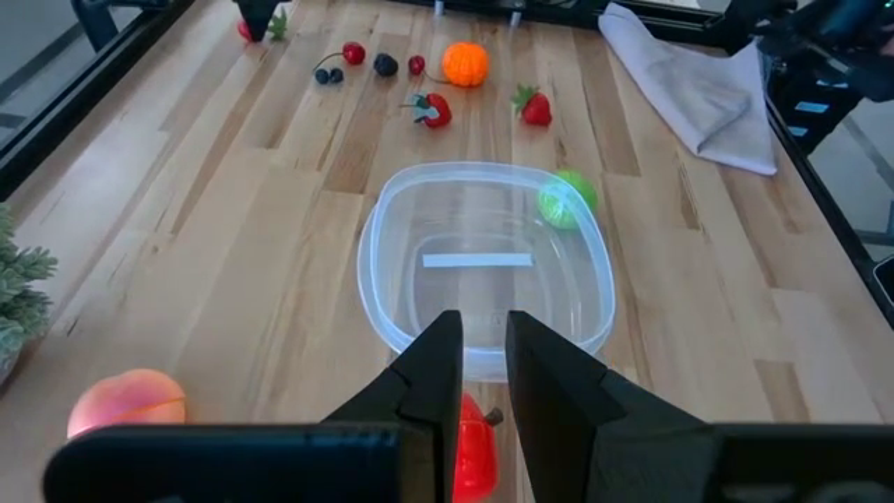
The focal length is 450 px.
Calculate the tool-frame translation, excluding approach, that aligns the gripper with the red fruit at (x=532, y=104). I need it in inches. right by 2.9 in / up by 1.7 in
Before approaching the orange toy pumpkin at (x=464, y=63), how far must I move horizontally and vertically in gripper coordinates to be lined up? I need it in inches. right by 0.1 in / up by 3.3 in
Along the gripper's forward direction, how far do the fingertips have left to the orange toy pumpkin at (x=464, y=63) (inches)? 17.2 in
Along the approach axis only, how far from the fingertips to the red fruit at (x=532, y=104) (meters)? 0.397 m
